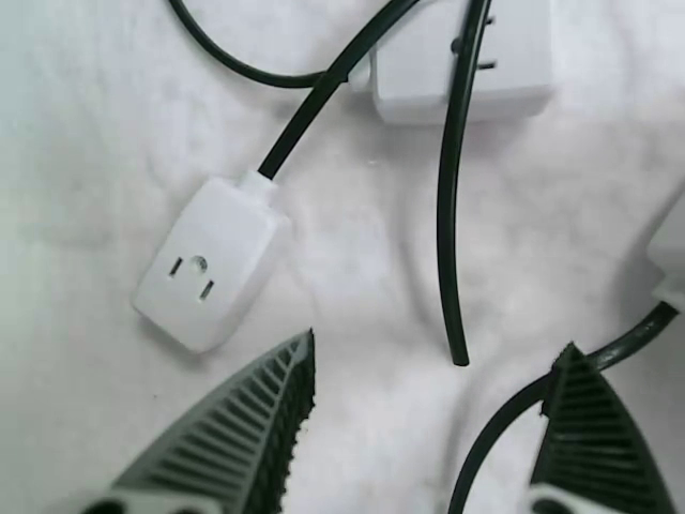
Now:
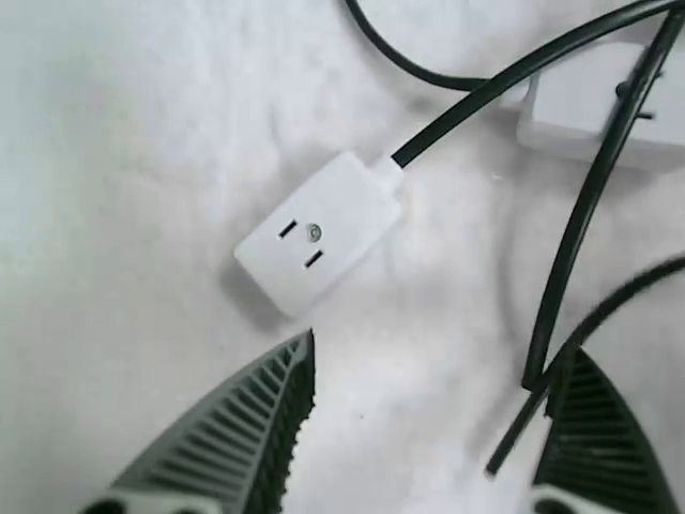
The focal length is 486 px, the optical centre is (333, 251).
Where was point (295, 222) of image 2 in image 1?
[181, 258]
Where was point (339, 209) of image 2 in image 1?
[218, 235]
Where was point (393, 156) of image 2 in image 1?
[259, 170]
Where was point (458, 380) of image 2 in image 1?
[390, 372]
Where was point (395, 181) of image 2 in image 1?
[267, 193]
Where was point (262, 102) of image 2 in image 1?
[135, 147]
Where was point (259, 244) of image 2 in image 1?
[153, 288]
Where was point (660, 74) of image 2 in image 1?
[489, 20]
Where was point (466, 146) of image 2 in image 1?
[335, 139]
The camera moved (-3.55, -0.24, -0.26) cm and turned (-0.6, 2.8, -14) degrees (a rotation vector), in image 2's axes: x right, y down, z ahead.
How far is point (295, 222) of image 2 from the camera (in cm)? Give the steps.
In image 1: (181, 258)
Lens distortion: small
With the camera's turn undone = (181, 258) rotated by (0.6, -2.8, 14) degrees = (158, 213)
Disparity in x = 158 − 295 = -137 px
Pixels from centre = 158 − 333 = -175 px
Depth = (focal length × move right − pixels from centre × move ahead) ÷ disparity = (486 × (-3.55) − (-175) × (-0.26)) ÷ (-137) = (-1725.3 − 45.5) ÷ (-137) = -1770.8 ÷ (-137) = 12.9 cm
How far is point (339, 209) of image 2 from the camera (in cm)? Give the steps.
In image 1: (218, 235)
Lens distortion: small
With the camera's turn undone = (218, 235) rotated by (0.6, -2.8, 14) degrees = (201, 199)
Disparity in x = 201 − 339 = -138 px
Pixels from centre = 201 − 333 = -132 px
Depth = (focal length × move right − pixels from centre × move ahead) ÷ disparity = (486 × (-3.55) − (-132) × (-0.26)) ÷ (-138) = (-1725.3 − 34.32) ÷ (-138) = -1759.62 ÷ (-138) = 12.8 cm
